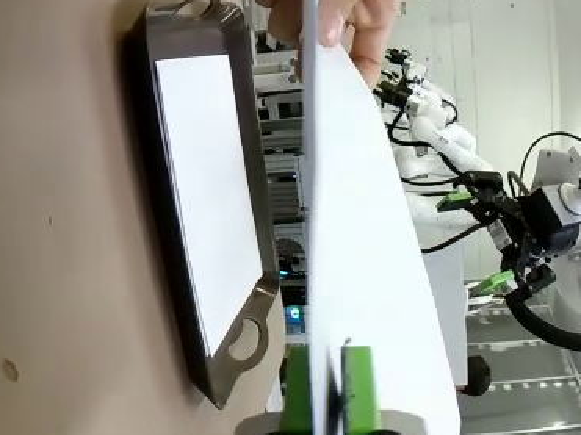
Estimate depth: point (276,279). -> 78.8 centimetres.
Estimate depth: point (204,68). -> 60.9 centimetres.
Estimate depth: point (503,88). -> 497.3 centimetres.
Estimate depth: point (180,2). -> 49.6 centimetres.
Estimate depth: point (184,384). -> 52.9 centimetres.
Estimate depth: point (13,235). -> 30.2 centimetres.
